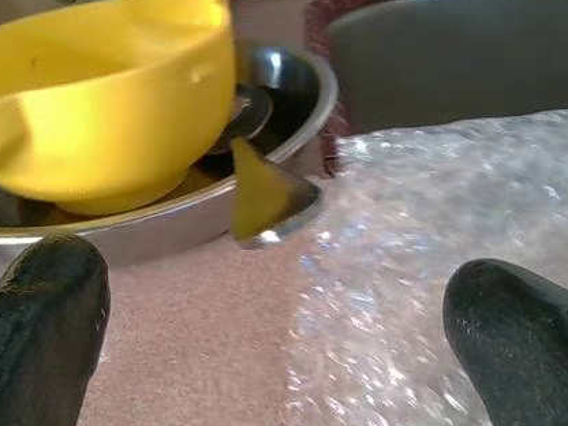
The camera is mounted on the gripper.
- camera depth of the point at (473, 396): 4.0 inches
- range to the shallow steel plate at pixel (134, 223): 6.0 inches
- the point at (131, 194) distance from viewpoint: 7.2 inches
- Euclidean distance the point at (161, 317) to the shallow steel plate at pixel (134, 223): 1.1 inches
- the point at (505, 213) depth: 5.1 inches
